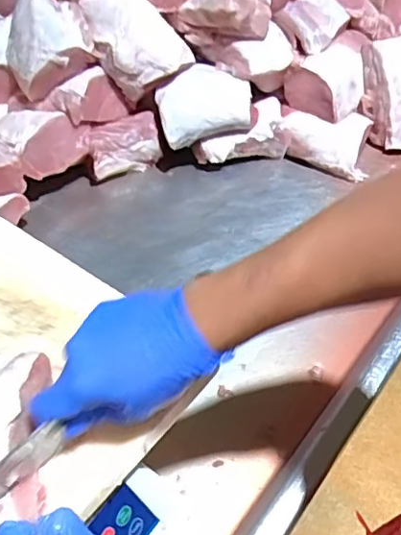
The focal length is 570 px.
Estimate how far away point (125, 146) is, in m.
0.858
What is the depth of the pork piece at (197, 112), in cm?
86.2
